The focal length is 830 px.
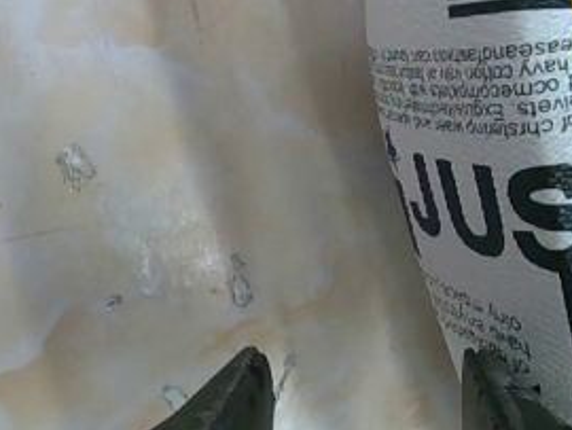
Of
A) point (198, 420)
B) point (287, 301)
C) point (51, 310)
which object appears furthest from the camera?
point (287, 301)

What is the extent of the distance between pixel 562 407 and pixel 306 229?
0.067 meters

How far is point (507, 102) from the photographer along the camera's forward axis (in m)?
0.113

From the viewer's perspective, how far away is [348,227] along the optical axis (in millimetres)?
175

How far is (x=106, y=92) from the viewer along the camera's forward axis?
0.497ft

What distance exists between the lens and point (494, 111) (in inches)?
4.52

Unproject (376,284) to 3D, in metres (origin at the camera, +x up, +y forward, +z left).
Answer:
(-0.015, 0.179, -0.020)

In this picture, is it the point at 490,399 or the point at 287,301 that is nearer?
the point at 490,399

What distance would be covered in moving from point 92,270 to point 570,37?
0.090m

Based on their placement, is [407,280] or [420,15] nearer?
[420,15]

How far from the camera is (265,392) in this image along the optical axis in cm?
13.4

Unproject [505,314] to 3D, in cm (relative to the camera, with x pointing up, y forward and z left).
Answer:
(-1.6, 12.7, -3.5)

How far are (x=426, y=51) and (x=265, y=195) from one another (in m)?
0.054

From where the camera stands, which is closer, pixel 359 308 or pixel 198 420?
pixel 198 420

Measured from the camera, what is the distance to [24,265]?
14.6cm

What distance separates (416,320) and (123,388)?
67 millimetres

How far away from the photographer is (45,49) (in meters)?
0.147

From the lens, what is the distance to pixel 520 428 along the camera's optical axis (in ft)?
0.329

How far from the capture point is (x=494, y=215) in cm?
12.1

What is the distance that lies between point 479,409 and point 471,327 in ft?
0.074

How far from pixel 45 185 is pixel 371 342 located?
7.5 centimetres

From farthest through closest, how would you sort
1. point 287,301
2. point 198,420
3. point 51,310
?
point 287,301 → point 51,310 → point 198,420

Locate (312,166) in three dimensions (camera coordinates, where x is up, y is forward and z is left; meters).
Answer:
(0.010, 0.171, -0.006)
